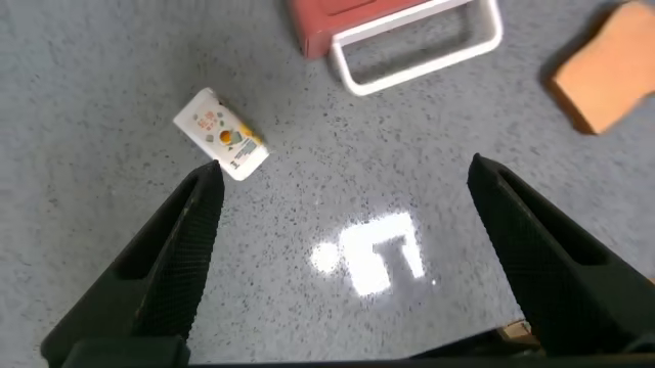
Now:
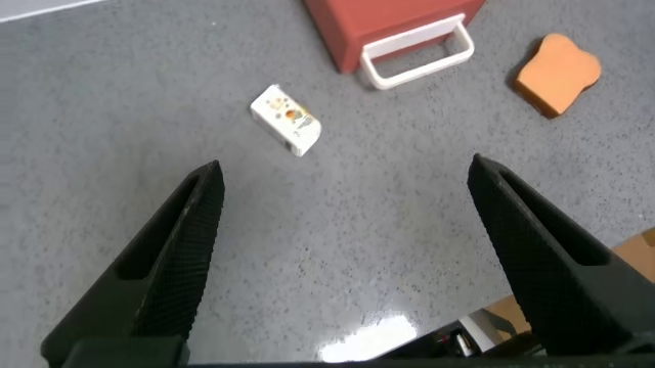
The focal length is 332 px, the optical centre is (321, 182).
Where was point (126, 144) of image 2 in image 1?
[27, 152]
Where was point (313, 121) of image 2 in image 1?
[257, 147]
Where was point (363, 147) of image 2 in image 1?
[328, 165]
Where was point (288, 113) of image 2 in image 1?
[222, 136]
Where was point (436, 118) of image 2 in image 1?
[430, 127]
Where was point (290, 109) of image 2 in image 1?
[225, 130]
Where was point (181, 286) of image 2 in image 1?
on the gripper
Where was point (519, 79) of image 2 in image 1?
[556, 78]
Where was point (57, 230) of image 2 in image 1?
out of view
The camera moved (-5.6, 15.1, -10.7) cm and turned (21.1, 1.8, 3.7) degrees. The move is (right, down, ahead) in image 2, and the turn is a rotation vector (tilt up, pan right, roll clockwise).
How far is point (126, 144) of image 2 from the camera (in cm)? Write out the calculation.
Same point in image 1: (27, 152)
Lens distortion: small
Without the rotation = (27, 152) rotated by (-21.1, -1.8, -3.7) degrees = (-4, 299)
Parallax in y = 299 − 144 = 155 px
Pixels from centre = 299 − 182 = 117 px
Depth = (focal length × move down − pixels from centre × move ahead) / parallax = (332 × 15.1 − 117 × (-10.7)) / 155 = (5013.2 − (-1251.9)) / 155 = 6265.1 / 155 = 40.4 cm
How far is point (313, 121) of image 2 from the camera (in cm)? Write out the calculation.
Same point in image 1: (257, 147)
Lens distortion: small
Without the rotation = (257, 147) rotated by (-21.1, -1.8, -3.7) degrees = (246, 276)
Parallax in y = 276 − 121 = 155 px
Pixels from centre = 276 − 182 = 94 px
Depth = (focal length × move down − pixels from centre × move ahead) / parallax = (332 × 15.1 − 94 × (-10.7)) / 155 = (5013.2 − (-1005.8)) / 155 = 6019 / 155 = 38.8 cm
